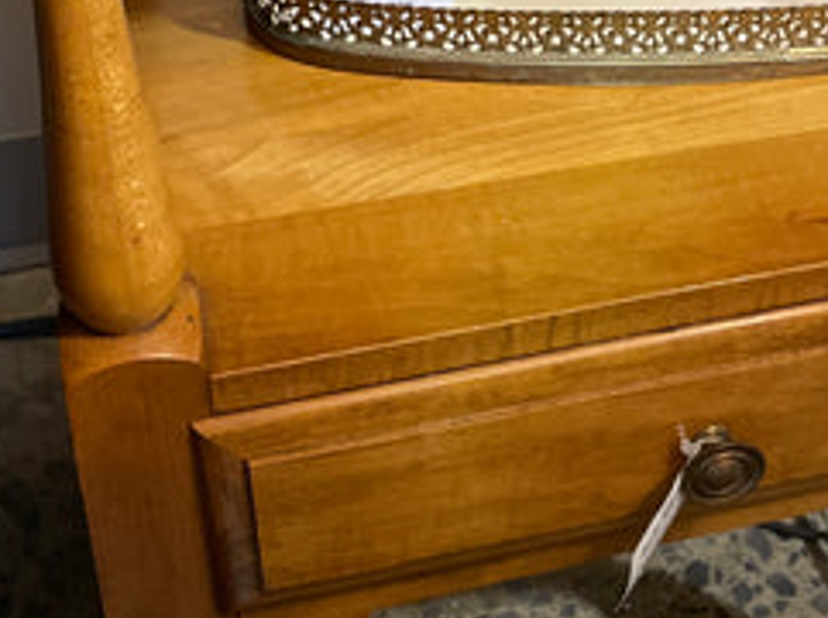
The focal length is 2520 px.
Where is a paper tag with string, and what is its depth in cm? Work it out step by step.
Location: (661, 516)
Edges: (623, 605), (695, 441)
Apparent span = √((695 - 623)² + (605 - 441)²) = 179 px
Real span ≈ 6.9 cm
Distance from the camera = focal length × real span / apparent span = 2520 × 6.9 / 179 = 97.1 cm
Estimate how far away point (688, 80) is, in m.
1.020
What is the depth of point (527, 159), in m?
0.975
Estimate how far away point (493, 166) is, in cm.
97.1
